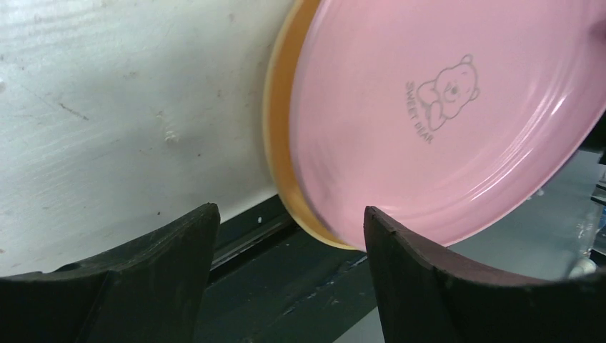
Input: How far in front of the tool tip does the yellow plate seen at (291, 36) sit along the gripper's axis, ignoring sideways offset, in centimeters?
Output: Still 7.2cm.
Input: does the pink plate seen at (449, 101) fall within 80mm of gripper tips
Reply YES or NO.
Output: NO
